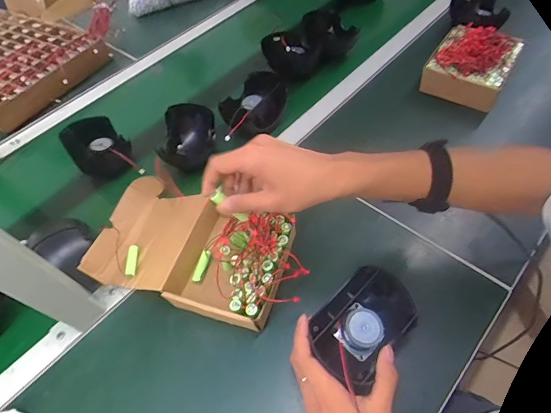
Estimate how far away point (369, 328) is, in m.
0.393
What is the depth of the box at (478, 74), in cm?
69.2
